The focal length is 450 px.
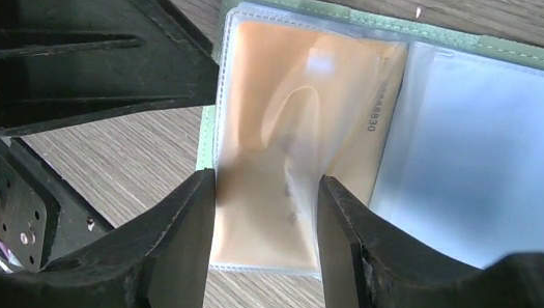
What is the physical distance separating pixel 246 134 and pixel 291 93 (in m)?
0.020

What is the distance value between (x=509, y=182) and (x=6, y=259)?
1.225 ft

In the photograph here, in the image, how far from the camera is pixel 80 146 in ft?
0.895

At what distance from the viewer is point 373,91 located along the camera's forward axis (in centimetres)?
14.1

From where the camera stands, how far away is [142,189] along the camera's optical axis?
24.4cm

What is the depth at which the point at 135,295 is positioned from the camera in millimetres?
65

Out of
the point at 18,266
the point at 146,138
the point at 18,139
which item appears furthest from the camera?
the point at 18,266

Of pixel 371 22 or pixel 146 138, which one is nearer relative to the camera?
pixel 371 22

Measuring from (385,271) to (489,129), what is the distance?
0.256 feet

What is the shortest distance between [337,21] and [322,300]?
0.112 meters

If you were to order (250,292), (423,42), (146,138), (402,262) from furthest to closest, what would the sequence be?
(146,138) → (250,292) → (423,42) → (402,262)

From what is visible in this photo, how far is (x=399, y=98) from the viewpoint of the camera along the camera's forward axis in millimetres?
142

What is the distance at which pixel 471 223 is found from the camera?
136mm

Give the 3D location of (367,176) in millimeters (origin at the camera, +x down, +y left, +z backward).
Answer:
(7, -32, -150)

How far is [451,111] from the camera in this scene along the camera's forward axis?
13.3 cm

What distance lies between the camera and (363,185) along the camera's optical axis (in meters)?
0.151

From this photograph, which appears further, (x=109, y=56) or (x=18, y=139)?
(x=18, y=139)

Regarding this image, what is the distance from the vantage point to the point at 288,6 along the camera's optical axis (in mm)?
168

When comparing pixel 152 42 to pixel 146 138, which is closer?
pixel 152 42

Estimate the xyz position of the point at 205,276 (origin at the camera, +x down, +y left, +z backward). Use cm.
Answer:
(3.4, 1.9, -12.8)

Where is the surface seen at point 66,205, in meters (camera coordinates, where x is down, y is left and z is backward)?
(0.034, 0.134, -0.293)

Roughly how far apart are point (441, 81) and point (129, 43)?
3.72 inches

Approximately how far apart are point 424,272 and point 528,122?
7.5cm
